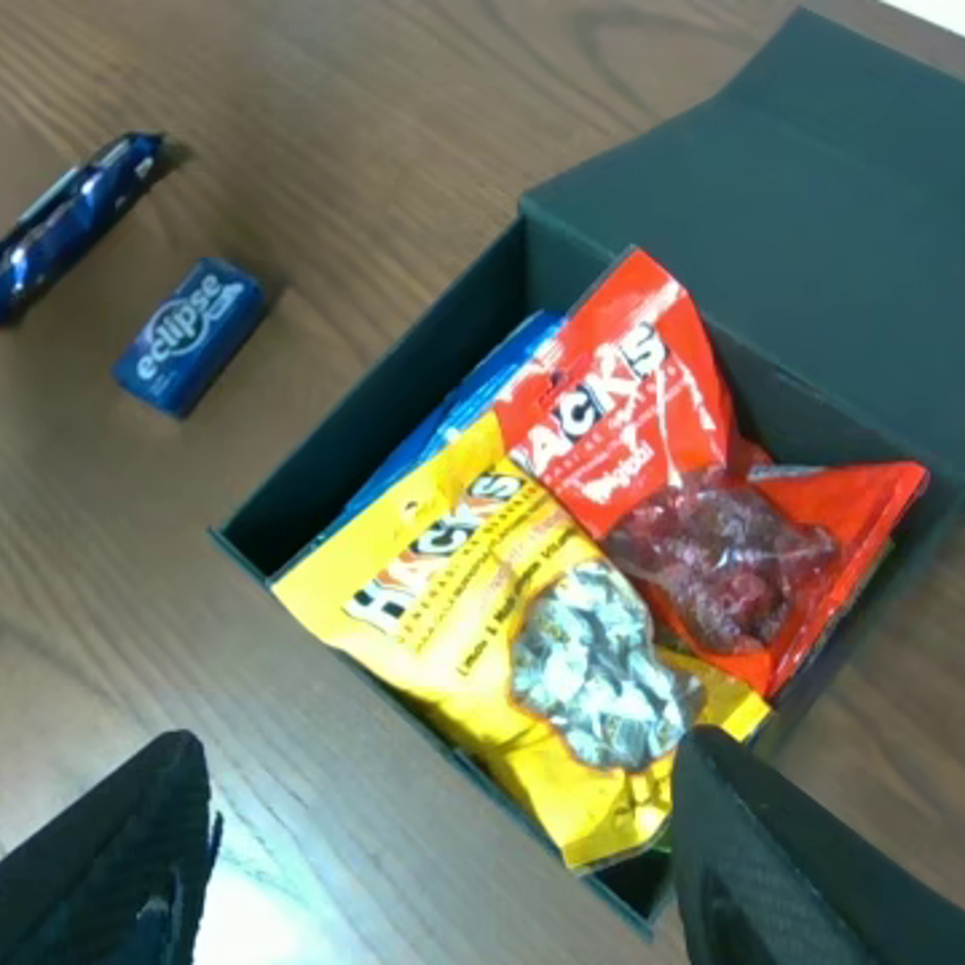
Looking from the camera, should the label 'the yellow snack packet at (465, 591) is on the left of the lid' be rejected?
no

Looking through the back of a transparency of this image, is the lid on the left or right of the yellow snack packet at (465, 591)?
left

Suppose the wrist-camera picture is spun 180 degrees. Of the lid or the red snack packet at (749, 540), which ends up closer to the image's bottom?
the lid

